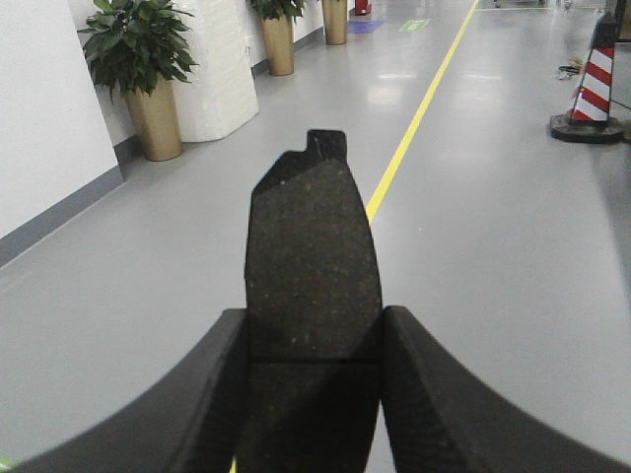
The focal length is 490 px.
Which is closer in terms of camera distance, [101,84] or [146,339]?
[146,339]

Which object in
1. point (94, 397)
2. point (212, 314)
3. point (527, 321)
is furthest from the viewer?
point (212, 314)

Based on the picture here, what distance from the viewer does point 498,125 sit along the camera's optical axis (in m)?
3.103

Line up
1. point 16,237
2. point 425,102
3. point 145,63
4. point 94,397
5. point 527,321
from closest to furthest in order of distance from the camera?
point 94,397, point 527,321, point 16,237, point 145,63, point 425,102

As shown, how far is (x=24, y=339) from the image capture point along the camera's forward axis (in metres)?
1.698

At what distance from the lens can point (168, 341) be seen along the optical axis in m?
1.628

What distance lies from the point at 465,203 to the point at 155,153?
1856mm

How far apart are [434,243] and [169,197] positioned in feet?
4.551

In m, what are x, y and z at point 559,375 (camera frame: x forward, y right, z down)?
(1.408, 0.703, 0.445)

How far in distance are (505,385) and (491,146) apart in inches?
69.33

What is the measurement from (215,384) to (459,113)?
11.422 feet

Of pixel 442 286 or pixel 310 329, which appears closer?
pixel 310 329

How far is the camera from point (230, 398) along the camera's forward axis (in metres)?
0.096

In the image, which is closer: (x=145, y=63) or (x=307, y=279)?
(x=307, y=279)

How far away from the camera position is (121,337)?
65.52 inches

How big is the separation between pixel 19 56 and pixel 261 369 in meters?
2.479

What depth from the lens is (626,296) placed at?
1.675 metres

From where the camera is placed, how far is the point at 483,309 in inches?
65.56

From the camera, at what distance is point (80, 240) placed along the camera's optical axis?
2263 mm

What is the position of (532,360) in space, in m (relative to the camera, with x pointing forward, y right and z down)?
(1.464, 0.652, 0.416)

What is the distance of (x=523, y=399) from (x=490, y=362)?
0.148m

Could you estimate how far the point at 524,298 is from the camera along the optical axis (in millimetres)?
1705

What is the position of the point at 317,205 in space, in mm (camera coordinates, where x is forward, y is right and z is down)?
(125, 1, -4)
